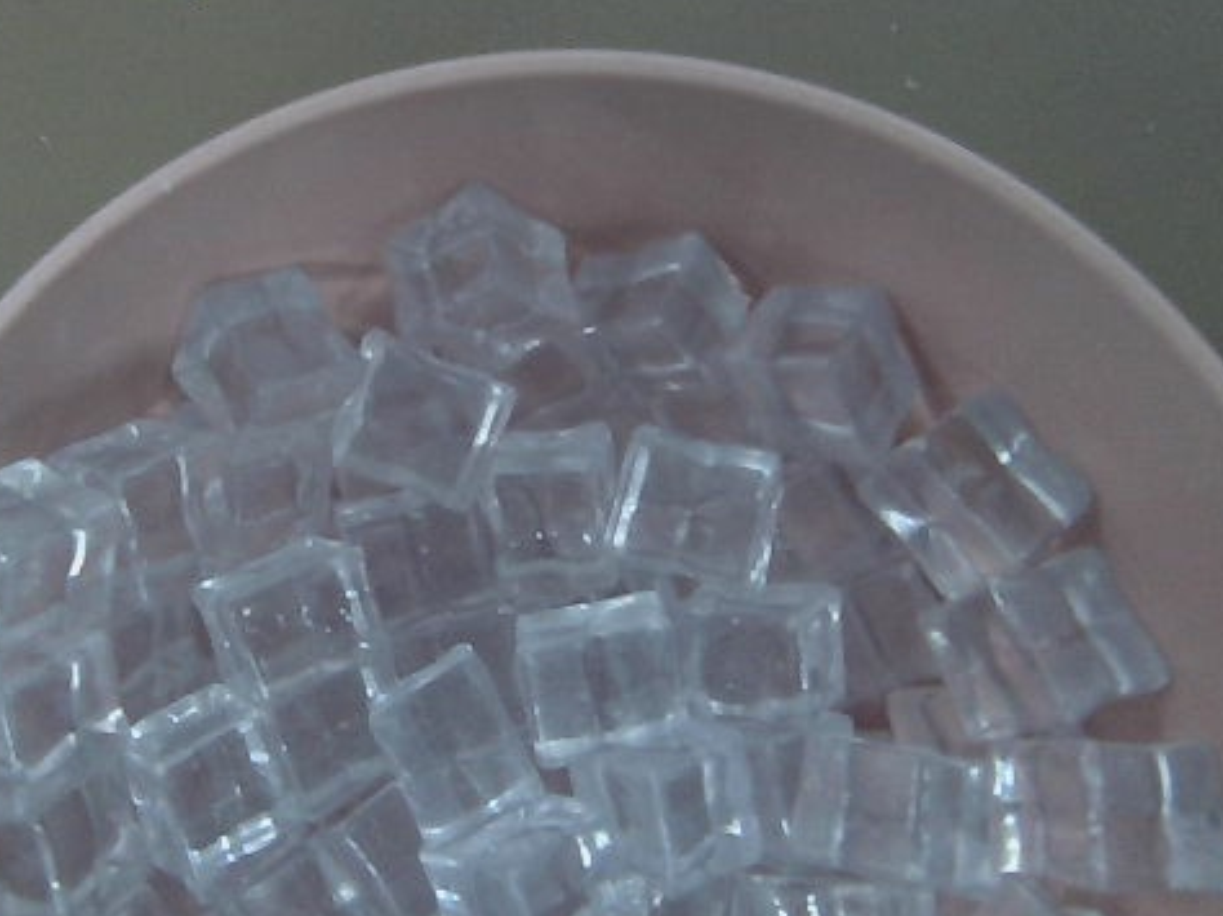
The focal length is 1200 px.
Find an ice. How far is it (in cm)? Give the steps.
Location: (976, 494)
Edge pixels: (910, 551), (1040, 442)
Size in pixels = sqrt((1040 - 910)^2 + (551 - 442)^2) = 170 px
Physical size: about 2.9 cm
Depth = focal length * physical size / size in pixels = 1200 * 2.9 / 170 = 20.5 cm
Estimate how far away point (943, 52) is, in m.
0.254
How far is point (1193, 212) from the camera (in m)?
0.245
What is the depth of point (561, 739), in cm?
21.0
